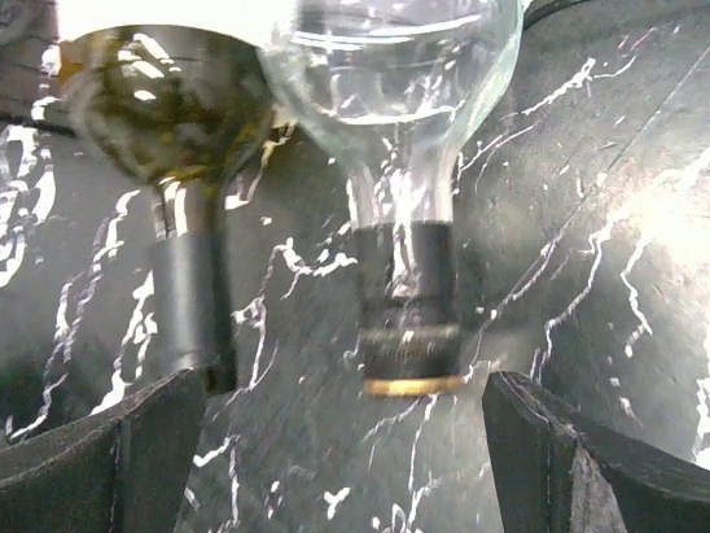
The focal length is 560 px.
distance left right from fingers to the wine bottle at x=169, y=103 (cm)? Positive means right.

-5.8

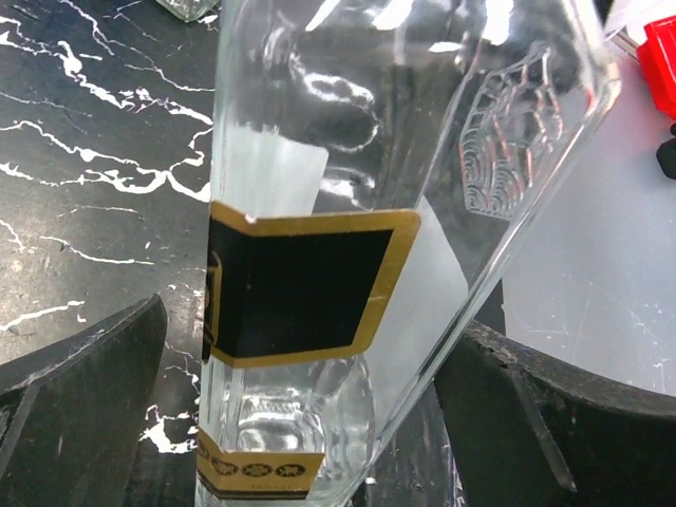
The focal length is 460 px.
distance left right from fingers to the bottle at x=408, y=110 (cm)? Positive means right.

+1.9

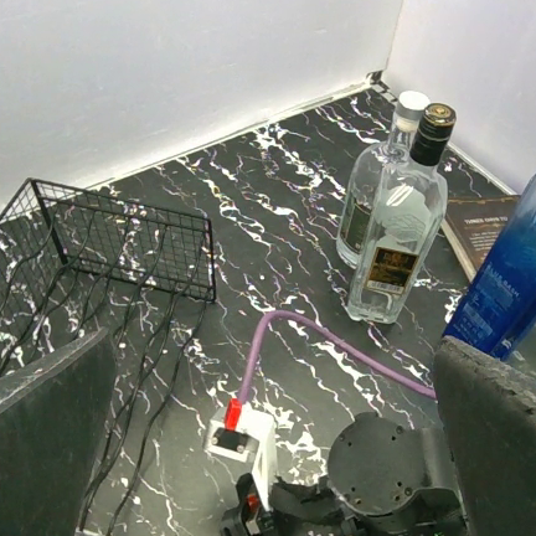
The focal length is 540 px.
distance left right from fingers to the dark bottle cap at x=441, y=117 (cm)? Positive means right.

+13.8

